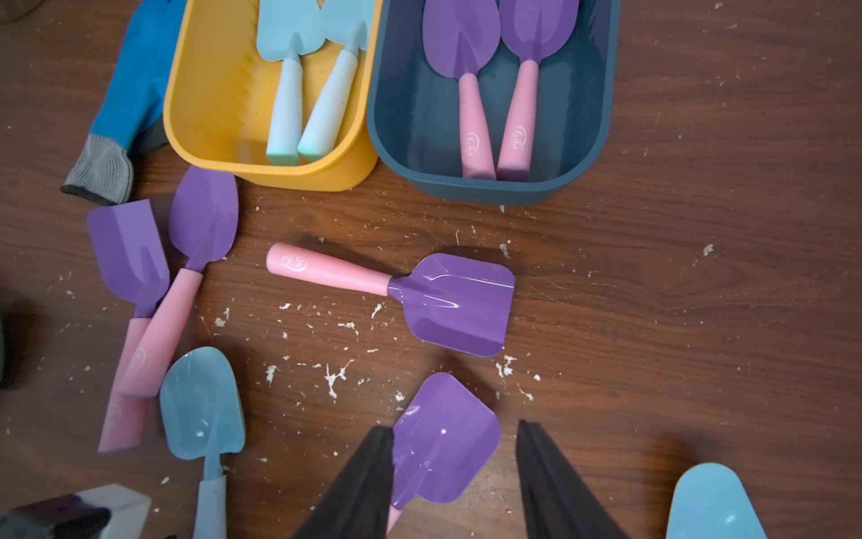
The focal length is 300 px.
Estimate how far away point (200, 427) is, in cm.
26.5
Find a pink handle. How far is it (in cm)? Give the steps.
Location: (294, 262)
Edges: (267, 255), (388, 287)
Apparent span = sqrt((388 - 267)**2 + (287 - 255)**2) = 125 px
True span ~ 10.3 cm
Distance from the camera = focal length * true span / apparent span = 300 * 10.3 / 125 = 24.7 cm
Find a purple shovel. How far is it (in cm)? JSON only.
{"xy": [204, 208], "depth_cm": 29.7}
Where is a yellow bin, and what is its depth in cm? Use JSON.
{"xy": [222, 85], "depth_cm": 27.9}
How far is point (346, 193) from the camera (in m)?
0.290
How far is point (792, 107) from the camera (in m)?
0.256
